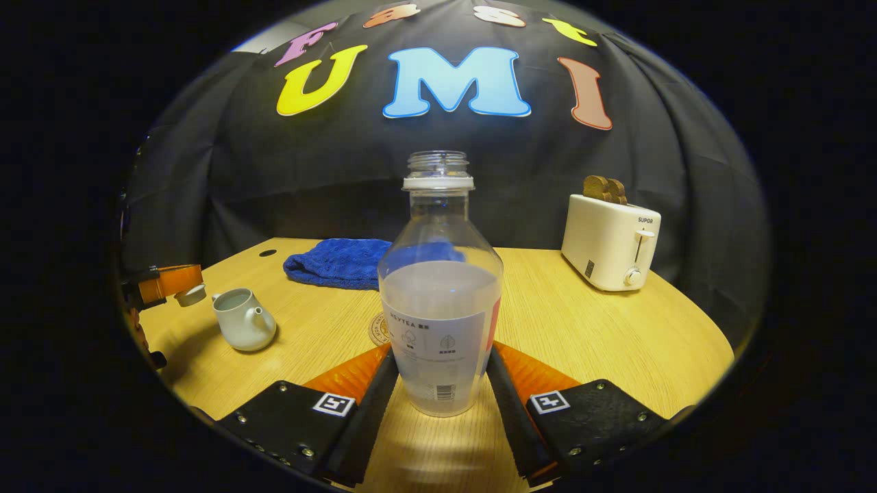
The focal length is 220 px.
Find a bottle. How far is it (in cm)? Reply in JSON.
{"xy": [440, 266], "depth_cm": 8.7}
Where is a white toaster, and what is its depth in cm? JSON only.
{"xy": [610, 235], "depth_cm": 26.2}
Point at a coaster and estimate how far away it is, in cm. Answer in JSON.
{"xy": [379, 334], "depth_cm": 24.0}
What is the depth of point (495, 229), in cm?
53.7
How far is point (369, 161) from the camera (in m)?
0.502
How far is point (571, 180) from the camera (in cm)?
44.5
